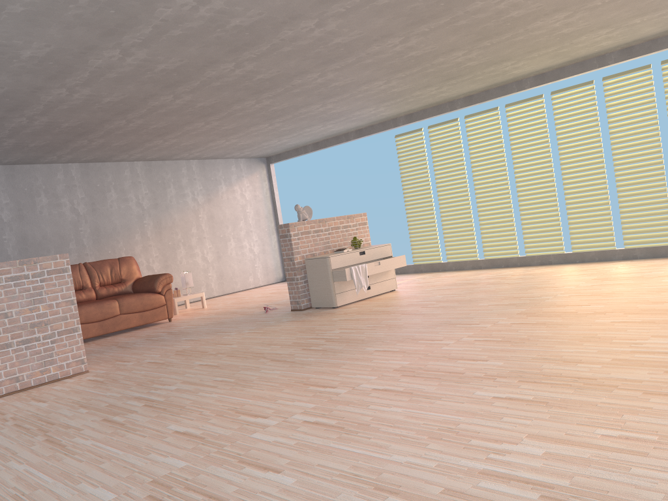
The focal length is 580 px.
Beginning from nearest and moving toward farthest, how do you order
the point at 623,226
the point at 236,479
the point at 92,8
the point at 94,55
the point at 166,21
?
the point at 236,479, the point at 92,8, the point at 166,21, the point at 94,55, the point at 623,226

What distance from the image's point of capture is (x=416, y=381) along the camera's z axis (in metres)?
3.29

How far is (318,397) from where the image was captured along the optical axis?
326 cm

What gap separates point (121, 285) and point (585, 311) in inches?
236

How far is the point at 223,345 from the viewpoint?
5383mm

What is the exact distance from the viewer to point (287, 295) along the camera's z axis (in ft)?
29.2

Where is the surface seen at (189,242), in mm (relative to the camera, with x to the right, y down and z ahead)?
(-2506, -130, 10035)

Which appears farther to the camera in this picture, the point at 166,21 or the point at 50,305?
the point at 50,305

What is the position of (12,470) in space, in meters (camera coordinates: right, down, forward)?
(-1.57, 1.07, 2.83)

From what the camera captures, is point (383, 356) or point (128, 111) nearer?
point (383, 356)

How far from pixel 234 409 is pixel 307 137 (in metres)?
7.02

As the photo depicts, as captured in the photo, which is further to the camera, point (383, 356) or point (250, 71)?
point (250, 71)

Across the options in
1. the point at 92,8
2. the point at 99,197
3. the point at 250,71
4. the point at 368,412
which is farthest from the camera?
the point at 99,197

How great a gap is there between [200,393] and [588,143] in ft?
18.8

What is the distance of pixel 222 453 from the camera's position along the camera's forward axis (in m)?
2.63

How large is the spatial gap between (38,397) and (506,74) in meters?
6.13

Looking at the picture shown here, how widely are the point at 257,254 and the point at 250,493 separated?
9005mm

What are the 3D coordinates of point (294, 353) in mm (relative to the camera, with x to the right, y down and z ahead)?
(-309, 809, 4527)

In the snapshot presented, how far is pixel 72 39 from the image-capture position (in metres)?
3.95

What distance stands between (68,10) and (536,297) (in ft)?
14.5

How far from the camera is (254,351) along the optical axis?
4.85 m

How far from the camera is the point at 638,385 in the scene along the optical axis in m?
2.67

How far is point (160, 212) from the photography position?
9696mm
